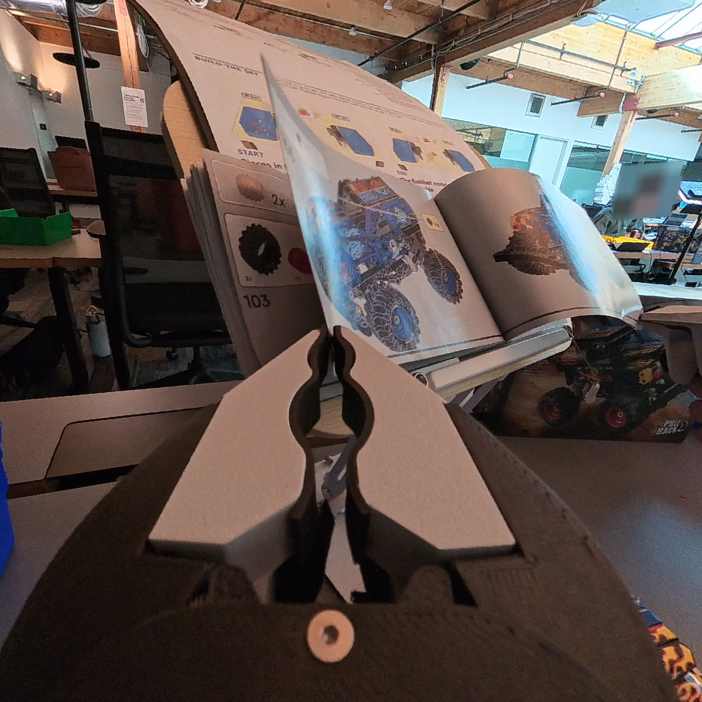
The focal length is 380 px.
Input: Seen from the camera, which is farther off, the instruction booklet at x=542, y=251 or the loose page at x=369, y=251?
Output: the instruction booklet
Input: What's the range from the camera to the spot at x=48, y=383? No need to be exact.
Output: 1.77 m
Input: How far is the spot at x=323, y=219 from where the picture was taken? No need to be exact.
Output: 0.17 m
